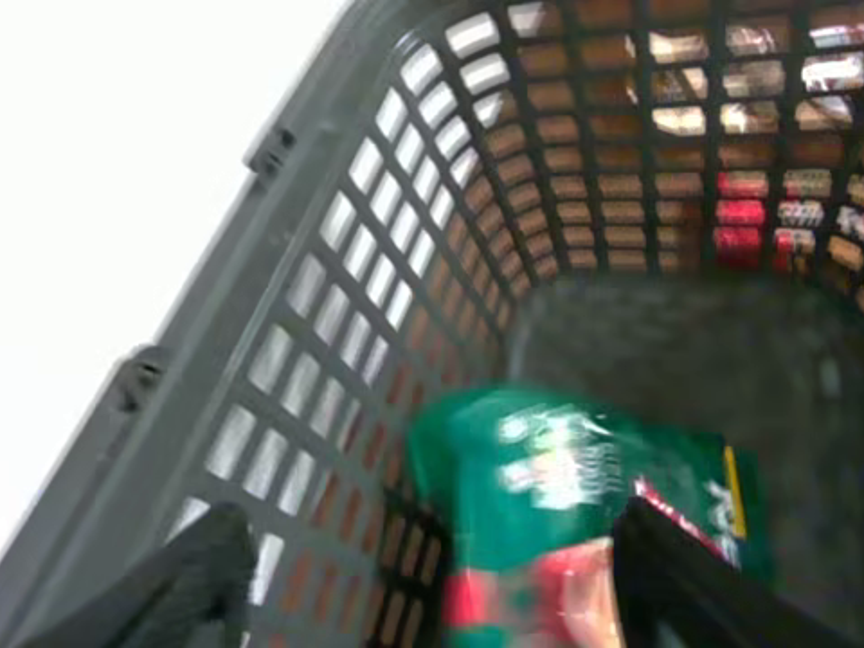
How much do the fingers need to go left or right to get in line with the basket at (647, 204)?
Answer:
Right: 5.2 inches
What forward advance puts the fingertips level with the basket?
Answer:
About 12.0 inches
